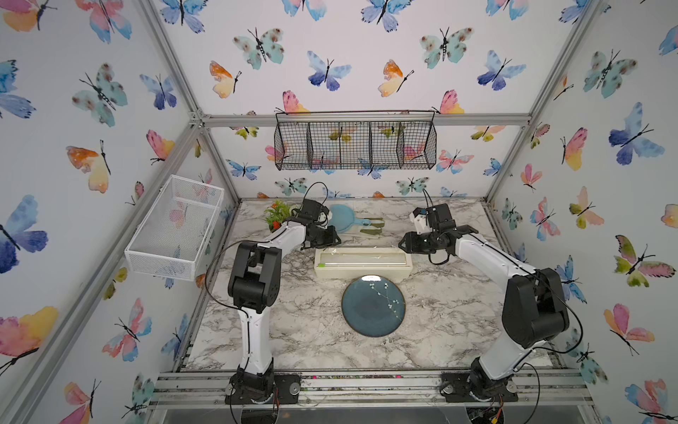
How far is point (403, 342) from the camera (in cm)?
83.9
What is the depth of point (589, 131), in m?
0.750
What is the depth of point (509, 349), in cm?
55.0
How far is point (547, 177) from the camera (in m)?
0.945
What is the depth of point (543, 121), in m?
0.929
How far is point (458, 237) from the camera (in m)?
0.646
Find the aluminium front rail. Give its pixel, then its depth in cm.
(569, 388), 76.2 cm
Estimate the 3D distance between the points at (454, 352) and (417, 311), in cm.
15.9
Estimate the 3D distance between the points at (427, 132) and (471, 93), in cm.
18.4
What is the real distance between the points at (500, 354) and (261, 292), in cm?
53.4
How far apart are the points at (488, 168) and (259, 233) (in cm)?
101.3
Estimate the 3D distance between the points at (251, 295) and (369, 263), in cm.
47.2
